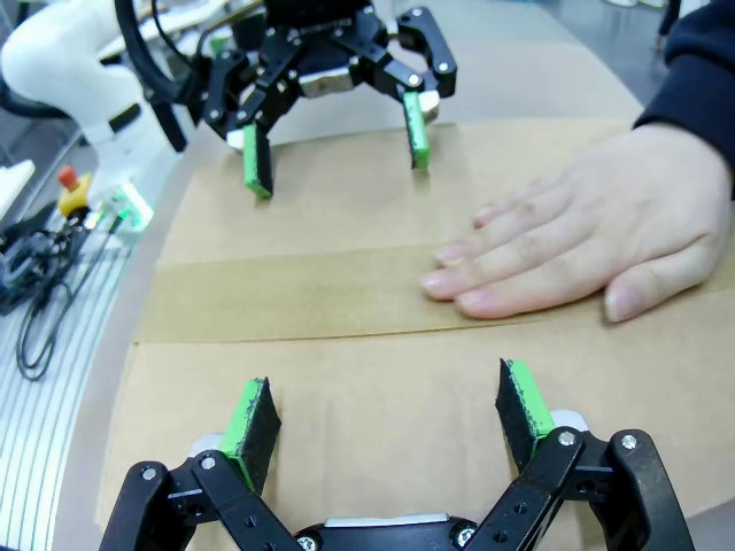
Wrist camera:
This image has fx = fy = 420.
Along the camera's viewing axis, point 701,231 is 16.7 cm out.
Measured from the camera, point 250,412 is 12.1 cm away.
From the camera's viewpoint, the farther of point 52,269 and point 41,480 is point 52,269.
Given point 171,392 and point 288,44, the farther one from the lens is point 288,44.
